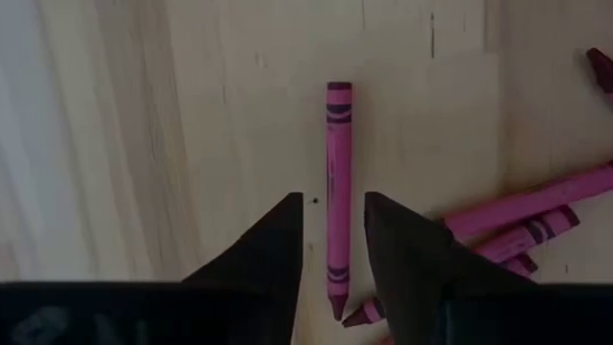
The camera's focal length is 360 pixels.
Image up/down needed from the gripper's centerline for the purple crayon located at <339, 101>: Up
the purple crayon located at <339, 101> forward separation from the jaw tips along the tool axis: 22 millimetres
